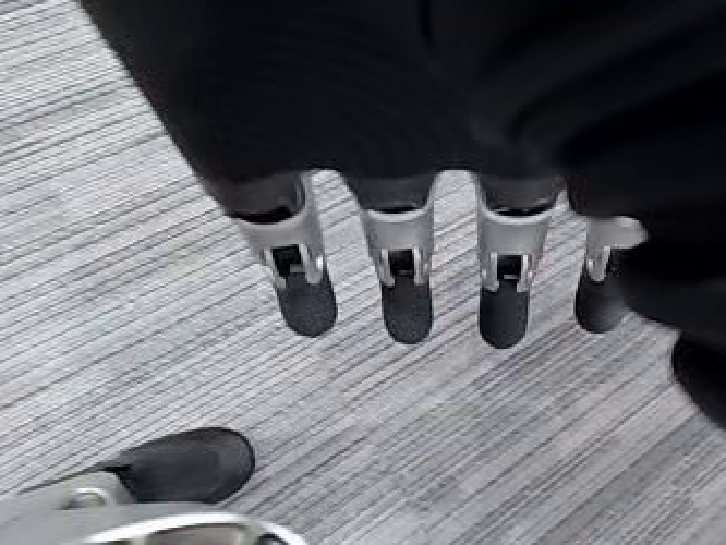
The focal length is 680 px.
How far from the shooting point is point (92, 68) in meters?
0.648

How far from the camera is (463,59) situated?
70 mm

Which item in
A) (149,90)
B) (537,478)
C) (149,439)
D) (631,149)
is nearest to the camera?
(631,149)

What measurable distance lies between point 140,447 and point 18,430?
0.091 m

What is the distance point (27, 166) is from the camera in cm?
62.2

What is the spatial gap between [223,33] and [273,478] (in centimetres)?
57.0

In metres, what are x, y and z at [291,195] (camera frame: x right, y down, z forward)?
(-0.013, -0.015, 0.144)

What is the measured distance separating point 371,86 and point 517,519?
641mm

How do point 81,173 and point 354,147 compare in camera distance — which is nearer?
point 354,147

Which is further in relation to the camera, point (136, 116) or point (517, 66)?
point (136, 116)

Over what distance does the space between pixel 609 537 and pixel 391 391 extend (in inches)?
11.32

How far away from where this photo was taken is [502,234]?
0.166m

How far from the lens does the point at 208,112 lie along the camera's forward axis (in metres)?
0.094

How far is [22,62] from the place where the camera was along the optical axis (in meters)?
0.638

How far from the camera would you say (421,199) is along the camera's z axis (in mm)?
172

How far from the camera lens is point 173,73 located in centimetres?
8.8

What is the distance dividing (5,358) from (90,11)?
0.572 meters

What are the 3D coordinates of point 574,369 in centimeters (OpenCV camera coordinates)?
(22.2, 10.0, 68.9)

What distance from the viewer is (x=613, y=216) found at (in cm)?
7.2

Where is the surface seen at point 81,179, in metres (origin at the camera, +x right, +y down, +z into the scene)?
(-0.220, -0.069, 0.628)

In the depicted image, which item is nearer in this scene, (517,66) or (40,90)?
(517,66)

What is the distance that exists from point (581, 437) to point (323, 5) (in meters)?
0.674

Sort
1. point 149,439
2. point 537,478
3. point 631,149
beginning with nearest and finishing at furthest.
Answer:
point 631,149 < point 149,439 < point 537,478
